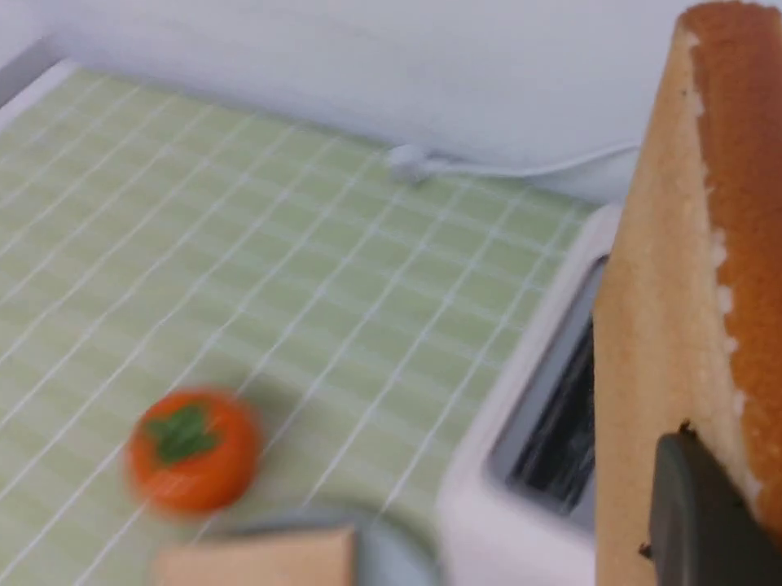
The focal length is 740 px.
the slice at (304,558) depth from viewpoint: 17 inches
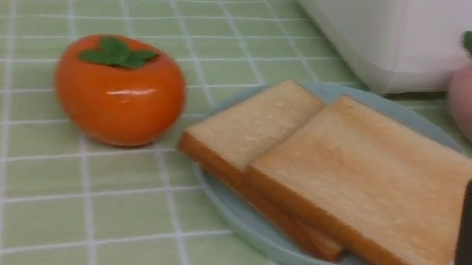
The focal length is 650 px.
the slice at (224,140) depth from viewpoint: 16 inches
